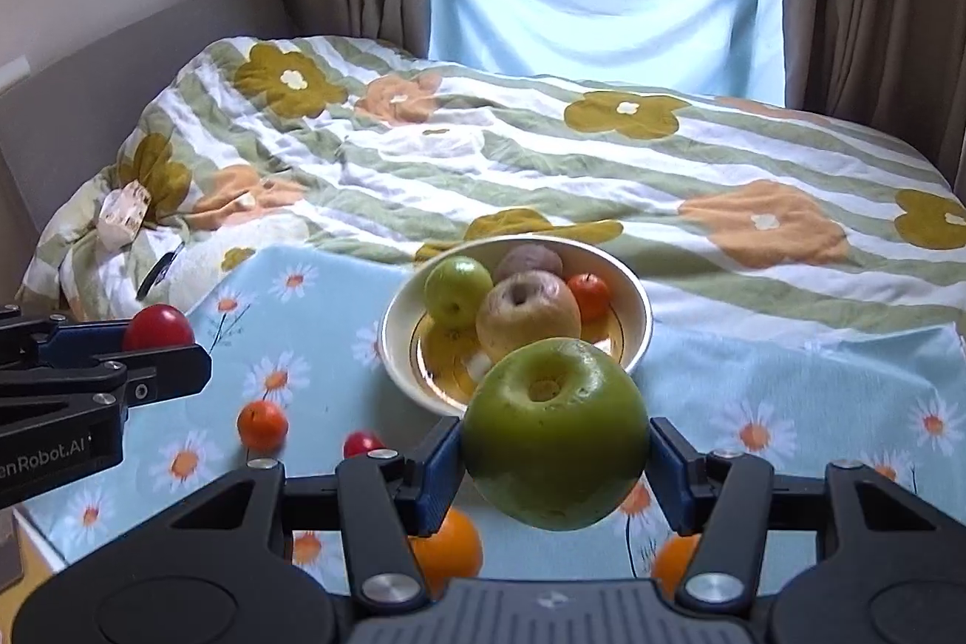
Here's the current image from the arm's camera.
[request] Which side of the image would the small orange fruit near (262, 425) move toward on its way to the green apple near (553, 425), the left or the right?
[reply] right
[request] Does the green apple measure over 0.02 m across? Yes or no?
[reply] yes
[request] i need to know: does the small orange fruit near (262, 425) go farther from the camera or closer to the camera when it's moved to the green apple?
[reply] closer
